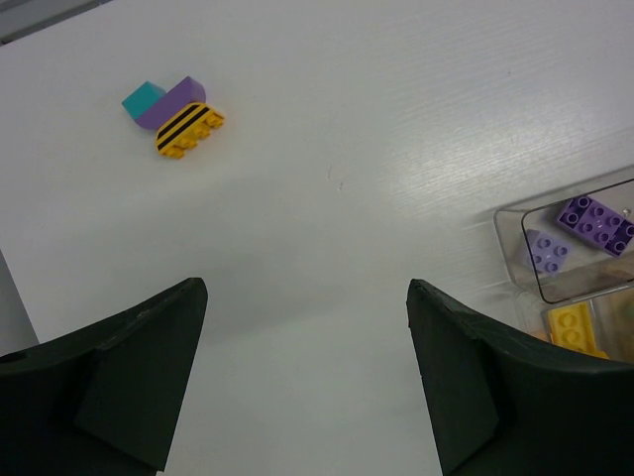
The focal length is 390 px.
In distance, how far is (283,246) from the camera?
0.374 metres

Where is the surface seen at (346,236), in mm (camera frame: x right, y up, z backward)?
(25, 6, -368)

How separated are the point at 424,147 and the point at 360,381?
0.235 metres

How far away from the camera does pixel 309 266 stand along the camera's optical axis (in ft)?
1.230

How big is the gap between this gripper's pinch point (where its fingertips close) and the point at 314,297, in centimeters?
23.2

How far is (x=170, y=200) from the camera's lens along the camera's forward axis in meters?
0.377

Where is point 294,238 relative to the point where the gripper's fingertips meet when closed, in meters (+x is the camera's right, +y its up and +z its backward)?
(-0.018, 0.021, -0.223)

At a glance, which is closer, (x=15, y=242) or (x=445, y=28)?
(x=445, y=28)

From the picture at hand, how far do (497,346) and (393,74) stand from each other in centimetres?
31.8

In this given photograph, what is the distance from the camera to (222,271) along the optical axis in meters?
0.383

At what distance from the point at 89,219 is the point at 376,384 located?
0.332 m

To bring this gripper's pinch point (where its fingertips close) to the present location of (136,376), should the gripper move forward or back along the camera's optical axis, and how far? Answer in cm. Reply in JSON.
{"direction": "back", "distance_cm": 5.5}

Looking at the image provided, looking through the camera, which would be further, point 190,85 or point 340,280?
point 340,280

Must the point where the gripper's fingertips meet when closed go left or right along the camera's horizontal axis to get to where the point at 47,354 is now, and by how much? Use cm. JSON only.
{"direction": "left", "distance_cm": 4.8}

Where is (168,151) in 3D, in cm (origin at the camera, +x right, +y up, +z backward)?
(-13.4, 8.2, -34.3)

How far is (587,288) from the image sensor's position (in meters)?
0.356

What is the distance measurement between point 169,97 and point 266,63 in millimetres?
92

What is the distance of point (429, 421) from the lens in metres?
0.387

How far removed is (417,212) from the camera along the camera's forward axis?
0.360m

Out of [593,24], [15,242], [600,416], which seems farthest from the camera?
[15,242]

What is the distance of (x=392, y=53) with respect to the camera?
343 mm

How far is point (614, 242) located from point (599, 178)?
0.059 metres

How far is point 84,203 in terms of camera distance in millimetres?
384

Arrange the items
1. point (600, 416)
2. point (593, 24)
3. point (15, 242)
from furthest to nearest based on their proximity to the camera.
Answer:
point (15, 242), point (593, 24), point (600, 416)

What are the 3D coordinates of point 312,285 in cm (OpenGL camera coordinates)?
(-0.7, -4.1, -37.7)

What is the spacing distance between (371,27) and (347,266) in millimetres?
217

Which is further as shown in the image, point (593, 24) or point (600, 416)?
point (593, 24)
